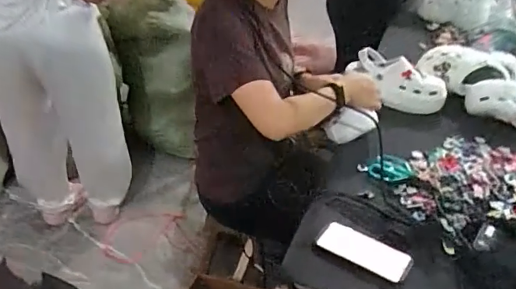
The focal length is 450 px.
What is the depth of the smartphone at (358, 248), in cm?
81.5
